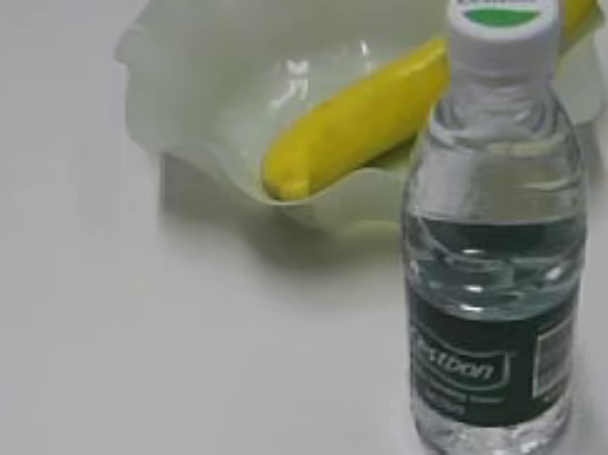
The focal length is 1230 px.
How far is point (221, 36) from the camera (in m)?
0.590
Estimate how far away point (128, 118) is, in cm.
51.9
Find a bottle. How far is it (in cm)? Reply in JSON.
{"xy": [496, 196], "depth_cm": 35.2}
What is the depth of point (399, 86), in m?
0.541
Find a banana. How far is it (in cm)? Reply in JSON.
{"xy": [379, 108], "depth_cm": 53.6}
